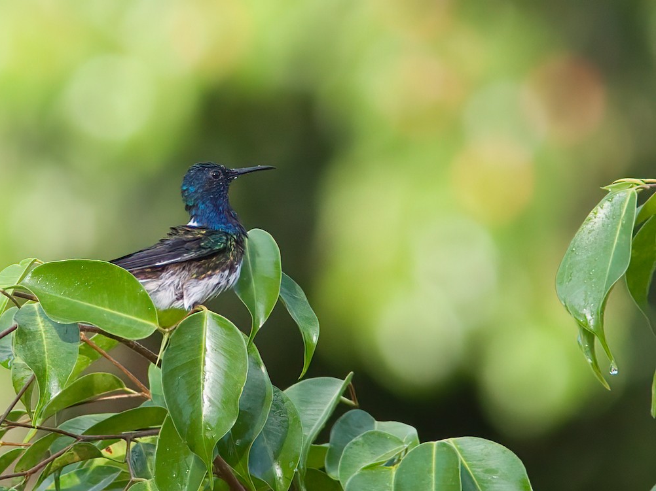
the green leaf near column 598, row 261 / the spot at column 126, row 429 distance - 22.1 cm.
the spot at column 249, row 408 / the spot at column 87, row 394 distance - 10.3 cm.
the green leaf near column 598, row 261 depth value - 54.9 cm.
